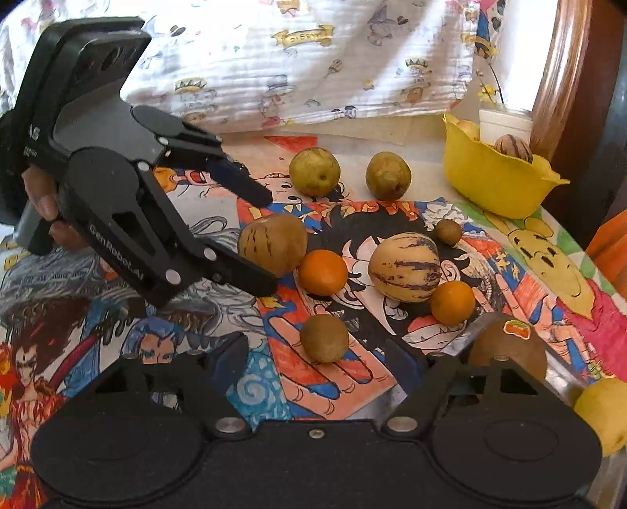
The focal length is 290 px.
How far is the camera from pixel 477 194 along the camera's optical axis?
34.9cm

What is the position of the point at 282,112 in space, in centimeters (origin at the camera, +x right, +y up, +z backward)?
(-4.2, 19.7, -32.7)

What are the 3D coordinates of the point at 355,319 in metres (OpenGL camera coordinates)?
(0.026, -0.033, -0.193)

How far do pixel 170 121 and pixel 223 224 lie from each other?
0.318 ft

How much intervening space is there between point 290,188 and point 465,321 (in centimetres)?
22.4

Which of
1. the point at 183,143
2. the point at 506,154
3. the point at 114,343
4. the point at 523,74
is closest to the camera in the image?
the point at 114,343

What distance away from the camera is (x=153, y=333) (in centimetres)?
14.9

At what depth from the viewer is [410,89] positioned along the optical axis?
1.119 ft

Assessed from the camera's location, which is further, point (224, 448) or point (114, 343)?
point (114, 343)

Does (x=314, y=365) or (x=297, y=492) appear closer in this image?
(x=297, y=492)

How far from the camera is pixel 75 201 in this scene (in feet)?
0.290

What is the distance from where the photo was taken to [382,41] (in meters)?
0.295

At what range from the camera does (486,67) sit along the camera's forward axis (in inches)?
13.19

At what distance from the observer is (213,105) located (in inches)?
11.25

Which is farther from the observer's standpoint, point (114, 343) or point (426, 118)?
point (426, 118)

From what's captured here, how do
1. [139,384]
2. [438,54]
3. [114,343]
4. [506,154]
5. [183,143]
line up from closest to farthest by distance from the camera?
[139,384] → [114,343] → [183,143] → [506,154] → [438,54]

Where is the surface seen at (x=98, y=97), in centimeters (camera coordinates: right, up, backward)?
(-11.7, 9.3, -10.3)

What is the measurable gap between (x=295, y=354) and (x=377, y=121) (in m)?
0.370

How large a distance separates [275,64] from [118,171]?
0.813 feet

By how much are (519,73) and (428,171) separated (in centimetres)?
30.8

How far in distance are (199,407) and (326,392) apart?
10.1cm

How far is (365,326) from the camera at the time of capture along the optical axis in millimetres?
190

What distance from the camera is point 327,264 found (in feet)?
0.631
